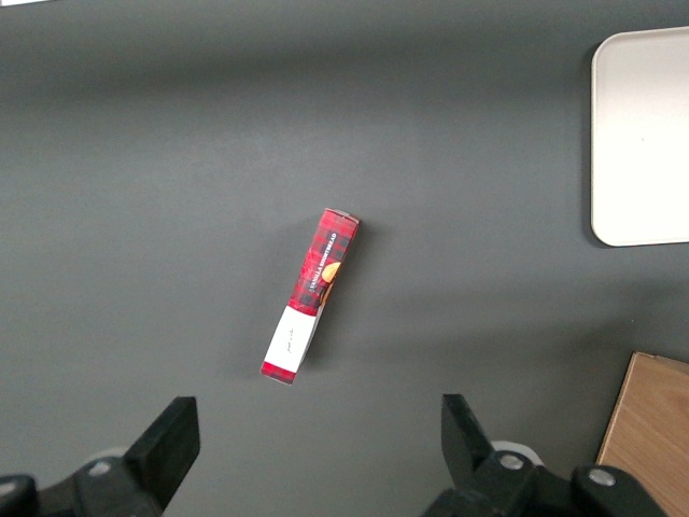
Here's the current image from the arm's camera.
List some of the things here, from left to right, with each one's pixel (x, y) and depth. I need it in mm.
- red shortbread box: [336, 231], 470 mm
- white plastic tray: [641, 80], 514 mm

